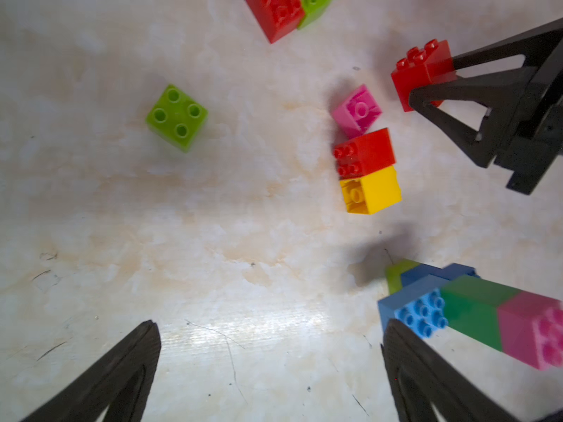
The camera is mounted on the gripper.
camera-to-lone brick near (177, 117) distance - 159 millimeters
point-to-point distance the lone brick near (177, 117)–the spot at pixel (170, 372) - 179 millimeters
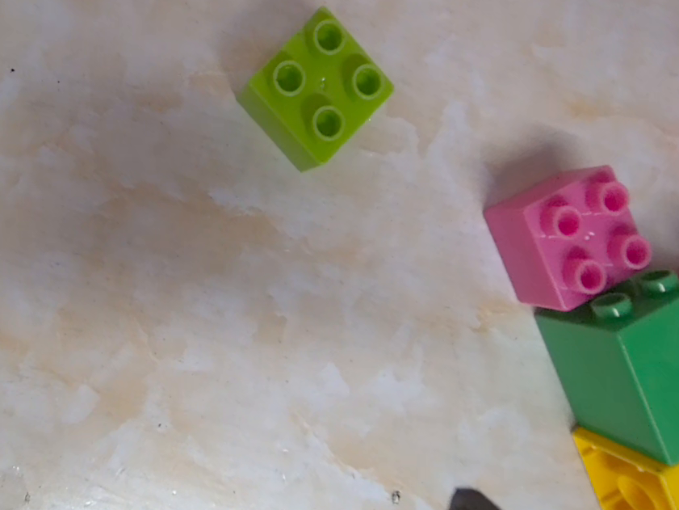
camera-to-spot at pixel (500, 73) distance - 201 millimeters
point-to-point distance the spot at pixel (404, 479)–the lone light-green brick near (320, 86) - 120 millimeters
